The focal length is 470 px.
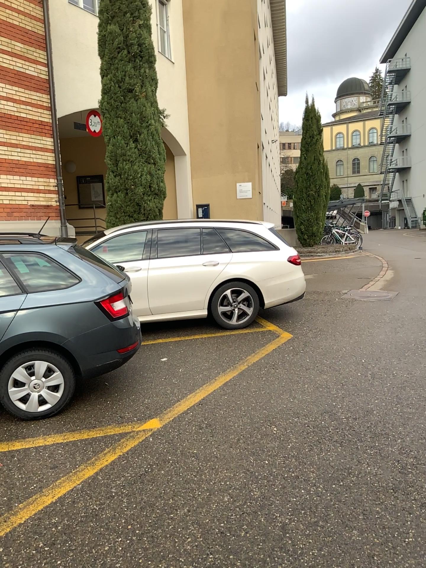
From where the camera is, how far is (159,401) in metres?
4.05

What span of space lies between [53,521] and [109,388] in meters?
1.89

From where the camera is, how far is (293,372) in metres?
4.55

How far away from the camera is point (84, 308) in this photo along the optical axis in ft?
12.6

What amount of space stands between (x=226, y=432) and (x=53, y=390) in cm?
144

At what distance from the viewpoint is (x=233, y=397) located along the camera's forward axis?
4.07 m

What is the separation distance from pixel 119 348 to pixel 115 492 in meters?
1.50

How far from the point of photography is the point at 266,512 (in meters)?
2.54

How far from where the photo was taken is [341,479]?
281 centimetres

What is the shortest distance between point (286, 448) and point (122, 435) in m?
1.20

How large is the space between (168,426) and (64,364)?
98 centimetres

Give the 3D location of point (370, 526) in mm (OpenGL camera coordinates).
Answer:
(810, -1267, -2412)

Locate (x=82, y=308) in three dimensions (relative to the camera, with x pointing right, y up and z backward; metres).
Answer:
(-1.06, -0.25, -3.84)

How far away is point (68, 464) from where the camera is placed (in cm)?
311

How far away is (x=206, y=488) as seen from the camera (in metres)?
2.78

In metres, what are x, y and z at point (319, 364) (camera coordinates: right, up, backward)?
(1.08, -0.86, -4.73)

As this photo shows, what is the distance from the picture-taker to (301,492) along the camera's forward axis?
2699 mm
